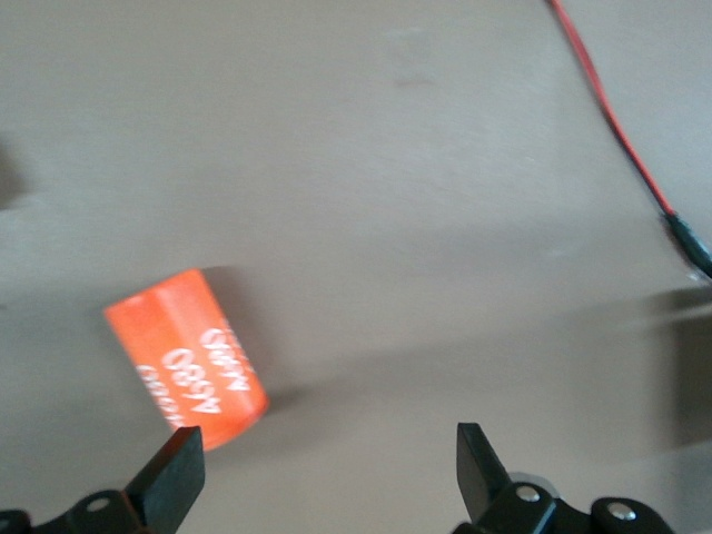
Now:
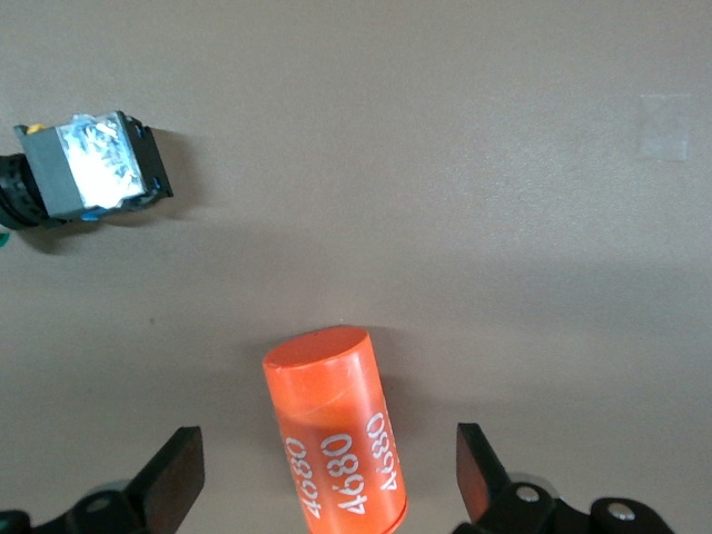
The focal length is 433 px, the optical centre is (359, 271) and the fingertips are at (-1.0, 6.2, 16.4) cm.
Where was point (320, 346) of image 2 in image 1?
[152, 287]
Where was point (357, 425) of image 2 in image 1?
[188, 339]
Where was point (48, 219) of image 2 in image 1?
out of view
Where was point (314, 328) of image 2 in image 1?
[156, 280]
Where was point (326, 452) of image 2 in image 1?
[168, 366]
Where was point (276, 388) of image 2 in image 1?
[115, 326]
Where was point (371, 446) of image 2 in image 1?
[209, 355]
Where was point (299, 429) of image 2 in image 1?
[142, 355]
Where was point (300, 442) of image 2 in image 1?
[146, 365]
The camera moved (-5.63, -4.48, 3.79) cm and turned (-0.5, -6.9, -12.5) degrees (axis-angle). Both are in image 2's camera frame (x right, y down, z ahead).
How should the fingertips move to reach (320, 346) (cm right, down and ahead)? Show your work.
Same point in image 1: (152, 287)
Lens distortion: small
Without the rotation = (152, 287) rotated by (0.5, 6.9, 12.5) degrees = (214, 245)
Parallax in x = 214 − 320 = -106 px
Pixels from centre = 214 − 359 = -145 px
Depth = (focal length × move right − pixels from centre × move ahead) / parallax = (433 × (-5.63) − (-145) × 3.79) / (-106) = (-2437.79 − (-549.55)) / (-106) = -1888.24 / (-106) = 17.8 cm
Right of the camera = (x − centre x) × depth / focal length = (320 − 359) × 17.8 / 433 = -1.6 cm
Down from the camera = (y − centre y) × depth / focal length = (346 − 271) × 17.8 / 433 = 3.1 cm
Offset = (right, down, depth) − fingertips = (-1.6, 3.1, 17.8) − (-1.0, 6.2, 16.4) = (-0.6, -3.1, 1.4) cm
Is that point where the fingertips would close? no
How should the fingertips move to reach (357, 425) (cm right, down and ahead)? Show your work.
Same point in image 1: (188, 339)
Lens distortion: small
Without the rotation = (188, 339) rotated by (0.5, 6.9, 12.5) degrees = (236, 301)
Parallax in y = 301 − 425 = -124 px
Pixels from centre = 301 − 271 = 30 px
Depth = (focal length × move down − pixels from centre × move ahead) / parallax = (433 × (-4.48) − 30 × 3.79) / (-124) = (-1939.84 − 113.7) / (-124) = -2053.54 / (-124) = 16.6 cm
Right of the camera = (x − centre x) × depth / focal length = (357 − 359) × 16.6 / 433 = -0.1 cm
Down from the camera = (y − centre y) × depth / focal length = (425 − 271) × 16.6 / 433 = 5.9 cm
Offset = (right, down, depth) − fingertips = (-0.1, 5.9, 16.6) − (-1.0, 6.2, 16.4) = (0.9, -0.3, 0.2) cm
Is that point where the fingertips would close? yes
